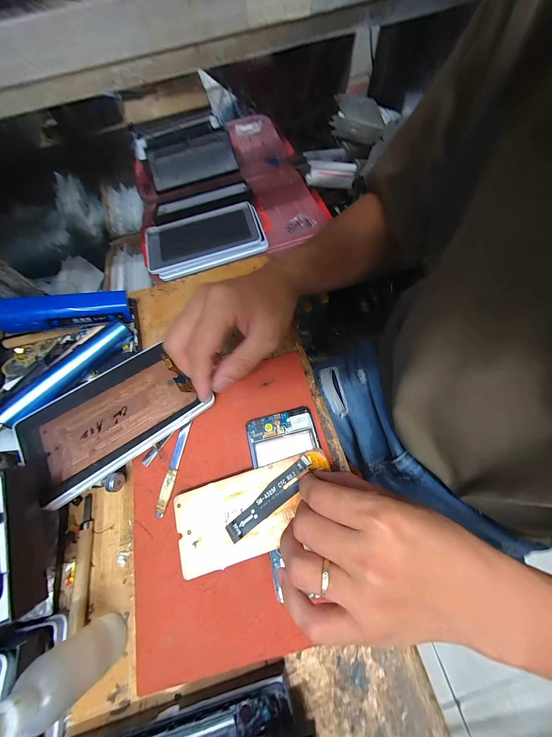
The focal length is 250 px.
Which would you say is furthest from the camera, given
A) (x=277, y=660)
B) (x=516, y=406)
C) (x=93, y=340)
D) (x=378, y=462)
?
(x=378, y=462)

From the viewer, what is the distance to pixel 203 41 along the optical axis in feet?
0.605

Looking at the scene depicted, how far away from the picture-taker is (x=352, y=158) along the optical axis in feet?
1.619

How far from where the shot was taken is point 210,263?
396mm

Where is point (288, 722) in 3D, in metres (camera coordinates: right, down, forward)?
(0.009, 0.247, 0.175)

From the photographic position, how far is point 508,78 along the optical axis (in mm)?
171

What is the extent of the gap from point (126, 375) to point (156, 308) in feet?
0.359

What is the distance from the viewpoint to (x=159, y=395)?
27.5 cm

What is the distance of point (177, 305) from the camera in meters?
0.346

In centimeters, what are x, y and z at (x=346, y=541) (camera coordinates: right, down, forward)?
(4.5, 11.0, 16.0)

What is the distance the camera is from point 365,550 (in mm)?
152

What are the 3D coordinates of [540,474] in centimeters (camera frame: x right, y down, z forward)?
(24.6, 9.9, 23.2)

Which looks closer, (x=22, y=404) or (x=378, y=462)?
(x=22, y=404)

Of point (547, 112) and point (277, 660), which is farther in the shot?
point (277, 660)

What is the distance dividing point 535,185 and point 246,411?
0.298 m

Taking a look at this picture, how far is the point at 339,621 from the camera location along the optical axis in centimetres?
14.9

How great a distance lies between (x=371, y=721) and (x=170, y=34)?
0.514 m

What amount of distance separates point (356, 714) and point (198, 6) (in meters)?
0.515

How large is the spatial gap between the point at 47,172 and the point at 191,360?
0.677 meters

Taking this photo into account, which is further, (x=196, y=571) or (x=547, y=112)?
(x=196, y=571)

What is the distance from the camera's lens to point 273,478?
0.786 feet

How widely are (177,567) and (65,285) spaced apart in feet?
1.595

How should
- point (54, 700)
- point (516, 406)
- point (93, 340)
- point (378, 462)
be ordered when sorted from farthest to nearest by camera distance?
1. point (378, 462)
2. point (93, 340)
3. point (516, 406)
4. point (54, 700)
